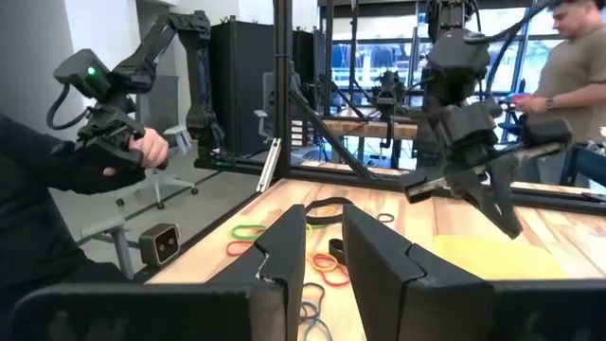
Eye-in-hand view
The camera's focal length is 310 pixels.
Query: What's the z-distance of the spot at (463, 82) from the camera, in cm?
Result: 36.2 cm.
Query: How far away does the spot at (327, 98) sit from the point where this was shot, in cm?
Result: 228.5 cm.
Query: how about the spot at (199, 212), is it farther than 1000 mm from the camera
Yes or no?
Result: Yes.
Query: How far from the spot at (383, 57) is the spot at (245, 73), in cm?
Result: 201.6 cm.
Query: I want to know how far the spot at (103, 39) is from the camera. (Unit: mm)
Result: 3253 mm.
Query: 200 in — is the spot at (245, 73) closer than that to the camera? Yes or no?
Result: Yes.
